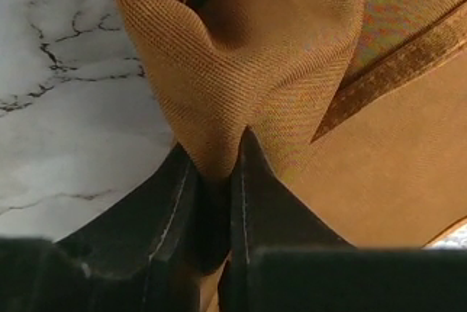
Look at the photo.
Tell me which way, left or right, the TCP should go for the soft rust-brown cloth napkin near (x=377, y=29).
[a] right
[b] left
a
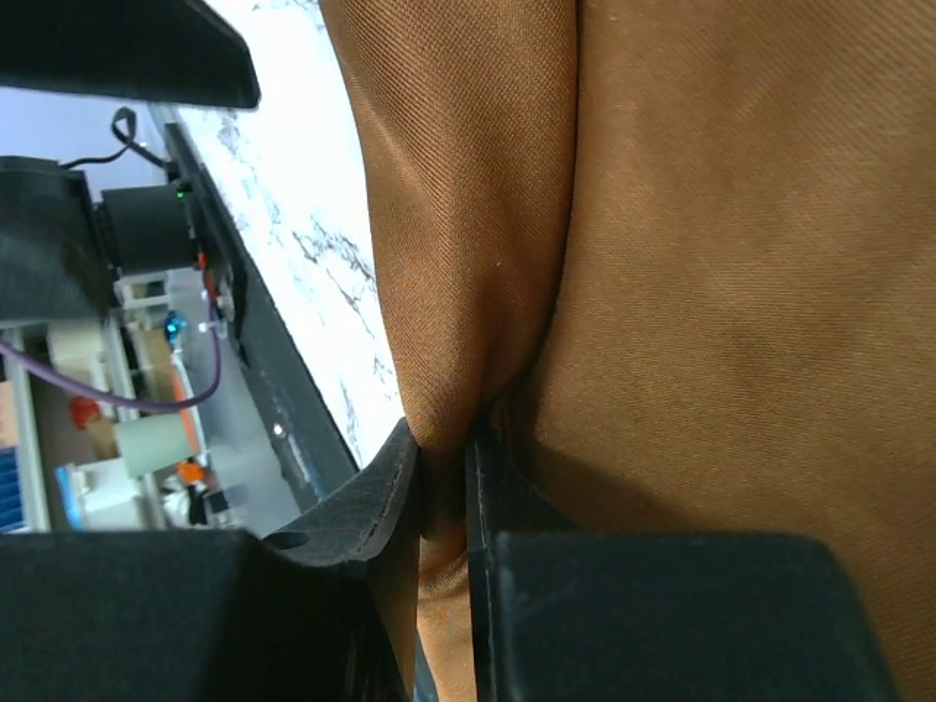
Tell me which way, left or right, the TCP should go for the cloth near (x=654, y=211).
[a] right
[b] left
a
